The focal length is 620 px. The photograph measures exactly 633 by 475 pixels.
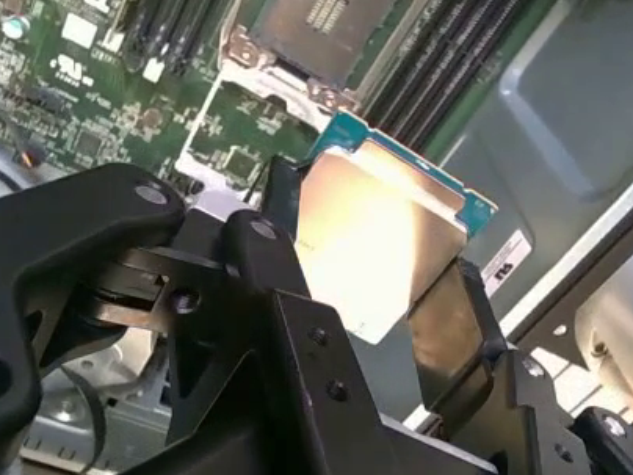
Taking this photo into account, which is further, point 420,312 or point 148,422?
point 148,422

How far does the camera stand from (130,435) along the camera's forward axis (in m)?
0.33

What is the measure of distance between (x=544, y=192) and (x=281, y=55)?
14.4cm

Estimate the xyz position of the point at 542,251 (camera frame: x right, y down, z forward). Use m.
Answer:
(0.081, 0.005, 0.217)

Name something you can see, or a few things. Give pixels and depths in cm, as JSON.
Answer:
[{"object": "socket", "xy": [318, 2], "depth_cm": 29.3}, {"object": "cpu", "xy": [375, 240], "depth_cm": 14.9}]

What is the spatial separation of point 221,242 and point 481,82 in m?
0.24

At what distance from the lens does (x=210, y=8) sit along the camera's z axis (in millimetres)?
294

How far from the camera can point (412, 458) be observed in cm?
8.4

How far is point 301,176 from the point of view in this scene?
143 mm

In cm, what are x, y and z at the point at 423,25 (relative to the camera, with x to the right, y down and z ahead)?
(5.2, -10.2, 30.1)

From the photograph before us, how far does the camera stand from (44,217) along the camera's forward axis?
0.288 ft

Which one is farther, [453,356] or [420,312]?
[420,312]

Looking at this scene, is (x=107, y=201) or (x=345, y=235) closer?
(x=107, y=201)

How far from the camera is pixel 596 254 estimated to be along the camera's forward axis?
0.643 feet

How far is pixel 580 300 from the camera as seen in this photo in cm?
20.5

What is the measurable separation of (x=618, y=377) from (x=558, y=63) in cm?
22.0

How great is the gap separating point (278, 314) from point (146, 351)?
0.772 feet

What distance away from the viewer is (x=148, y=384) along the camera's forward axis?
1.119 ft
